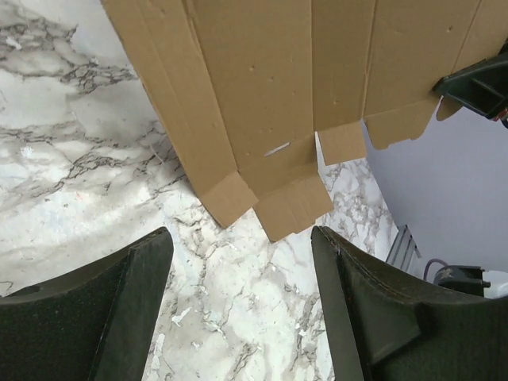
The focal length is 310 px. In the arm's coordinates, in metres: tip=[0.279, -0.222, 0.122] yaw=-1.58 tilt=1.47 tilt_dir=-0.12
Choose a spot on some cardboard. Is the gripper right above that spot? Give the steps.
Cardboard: at (244, 77)
Spot straight below the gripper: (127, 279)
Error right in the image ≈ 0.009 m
Error up in the image ≈ 0.128 m
Image right, in the arm's axes = (cos(yaw), sin(yaw)) = (cos(-1.58), sin(-1.58)) = (-0.009, -1.000)
Image up, in the arm's axes = (-sin(yaw), cos(yaw)) = (1.000, -0.009)
Move = error right * image right + error up * image up = 0.009 * (-0.009, -1.000) + 0.128 * (1.000, -0.009) = (0.128, -0.010) m
Target = tip + move = (0.279, -0.222) + (0.128, -0.010) = (0.407, -0.232) m
Length of the move = sqrt(0.128^2 + (-0.010)^2) = 0.128 m
Lined up (within 0.02 m)? 0.128 >= 0.02, so no
